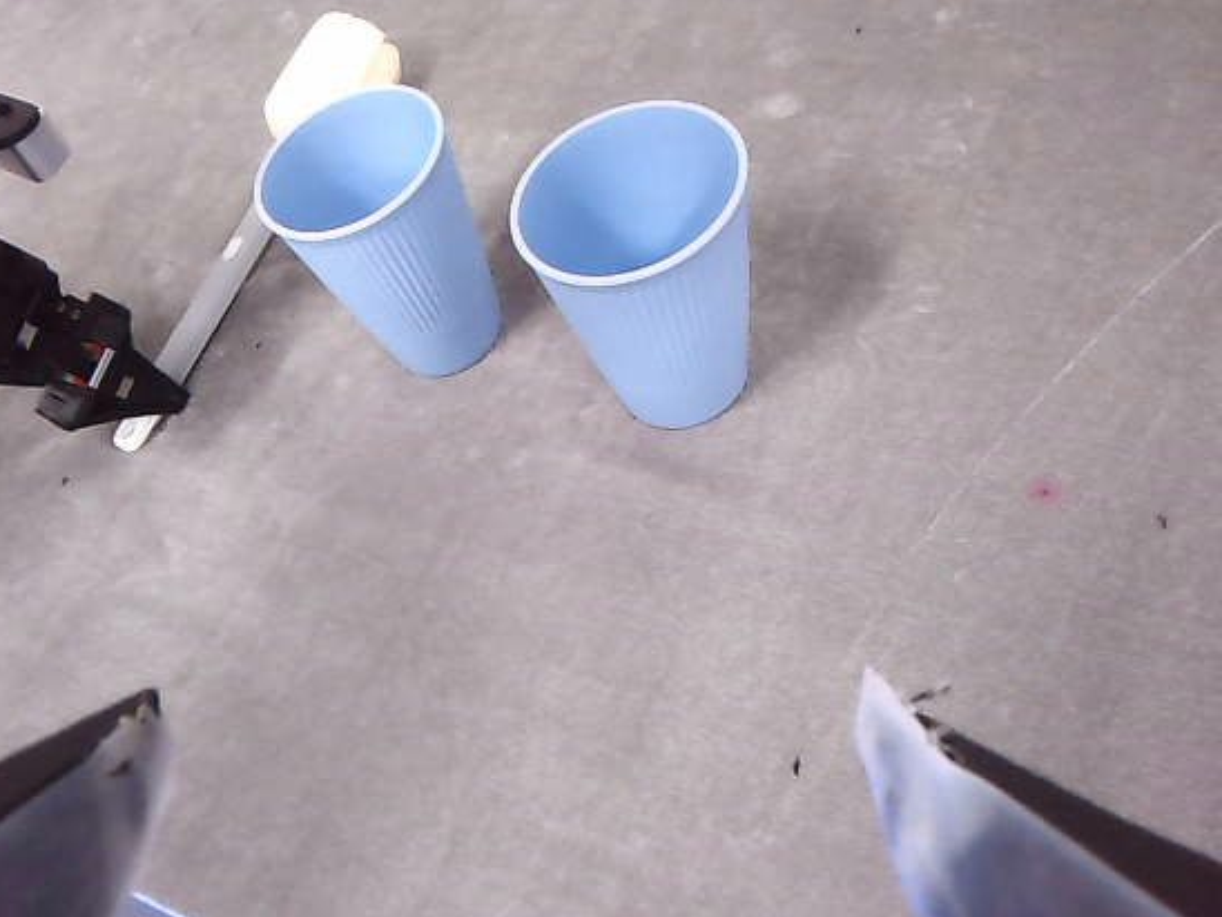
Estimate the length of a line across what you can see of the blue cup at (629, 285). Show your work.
Actual span ≈ 11.3 cm
Endpoints: (629, 105), (629, 409)
Span in pixels = 409 − 105 = 304 px
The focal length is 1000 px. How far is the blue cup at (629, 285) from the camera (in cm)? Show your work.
Distance = focal length × actual span ÷ span in pixels = 1000 × 11.3 ÷ 304 = 37.2 cm
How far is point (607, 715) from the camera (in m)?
0.37
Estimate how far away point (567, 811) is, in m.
0.36
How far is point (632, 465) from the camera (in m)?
0.42
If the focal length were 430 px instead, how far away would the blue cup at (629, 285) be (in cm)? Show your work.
Distance = focal length × actual span ÷ span in pixels = 430 × 11.3 ÷ 304 = 16.0 cm
